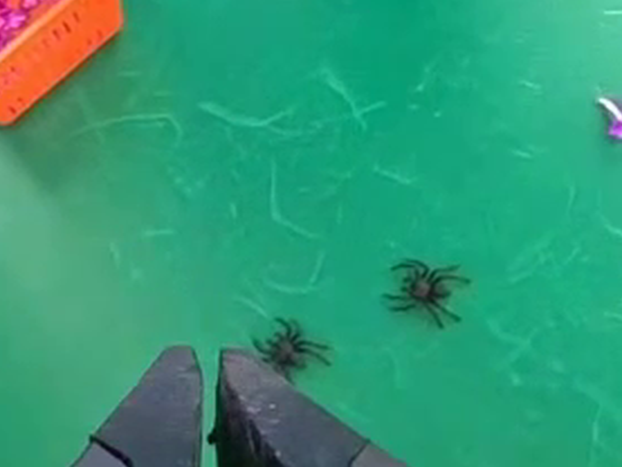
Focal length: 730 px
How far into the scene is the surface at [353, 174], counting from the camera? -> The surface at [353, 174] sits about 36.0cm away.
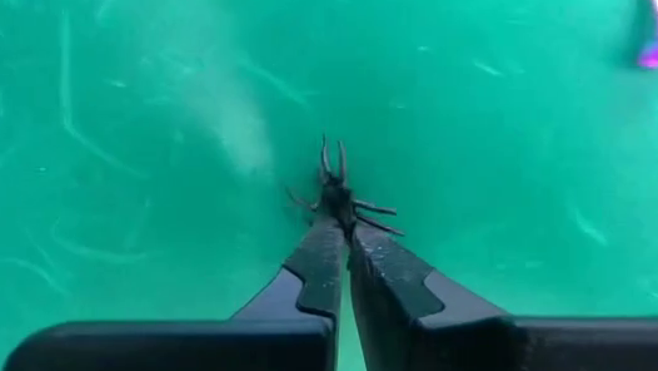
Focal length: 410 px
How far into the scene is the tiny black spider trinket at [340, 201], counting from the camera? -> The tiny black spider trinket at [340, 201] sits about 11.2cm away.
